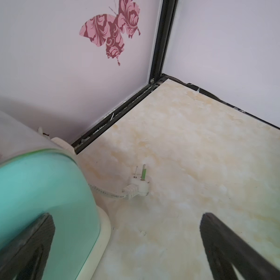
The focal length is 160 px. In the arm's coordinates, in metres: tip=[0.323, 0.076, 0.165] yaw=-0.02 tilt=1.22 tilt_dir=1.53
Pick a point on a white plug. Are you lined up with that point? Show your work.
White plug: at (139, 183)
Spot straight below the gripper: (117, 260)
Gap right in the image: about 0.030 m
Gap up in the image: about 0.090 m
Image right, in the arm's axes = (cos(yaw), sin(yaw)) = (cos(-0.02), sin(-0.02)) = (1.000, -0.020)
Image up, in the arm's axes = (-sin(yaw), cos(yaw)) = (0.020, 1.000)
Move = gap right * image right + gap up * image up = 0.030 * (1.000, -0.020) + 0.090 * (0.020, 1.000) = (0.032, 0.089) m
Target = tip + move = (0.323, 0.076) + (0.032, 0.089) = (0.355, 0.165) m
Length of the move = sqrt(0.032^2 + 0.089^2) = 0.095 m
Lined up (within 0.02 m)? 0.095 >= 0.02, so no
